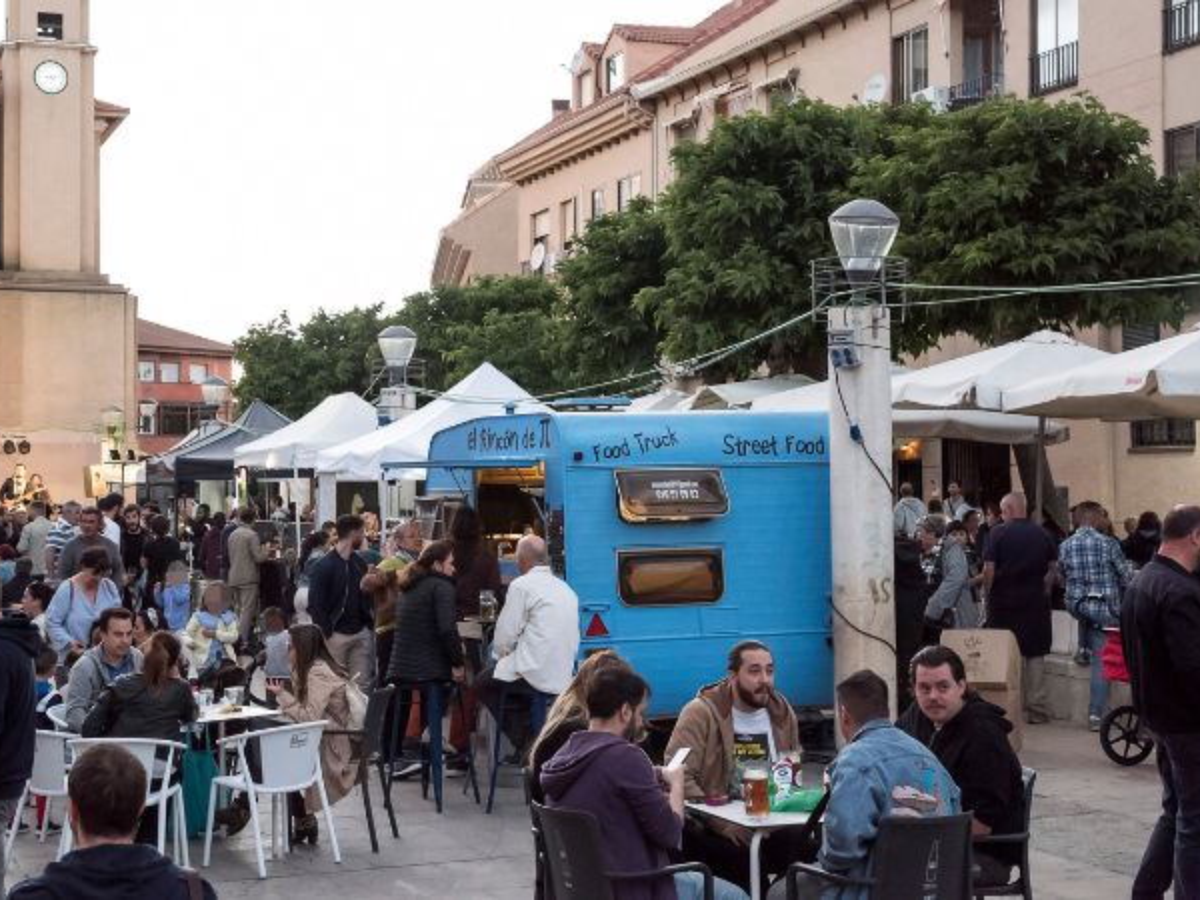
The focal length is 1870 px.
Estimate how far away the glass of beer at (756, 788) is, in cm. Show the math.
Edge pixels: (754, 767), (756, 816)
Real span ≈ 20.3 cm
Span in pixels = √((756 − 754)² + (816 − 767)²) = 49 px
Distance from the camera = focal length × real span / span in pixels = 1870 × 20.3 / 49 = 774.7 cm
